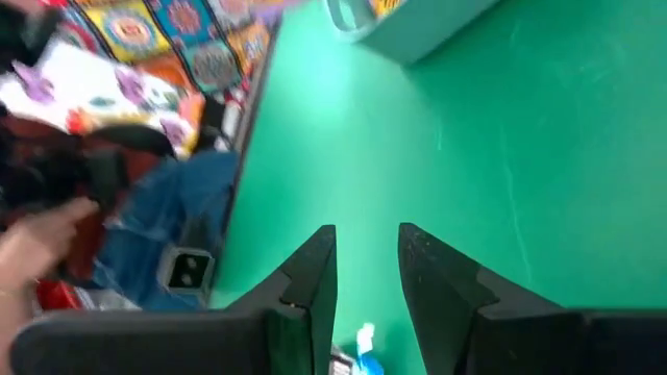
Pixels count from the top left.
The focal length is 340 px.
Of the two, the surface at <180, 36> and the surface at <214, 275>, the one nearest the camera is the surface at <214, 275>.
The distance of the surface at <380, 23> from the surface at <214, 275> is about 306 millimeters.
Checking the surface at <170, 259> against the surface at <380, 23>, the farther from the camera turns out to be the surface at <170, 259>.
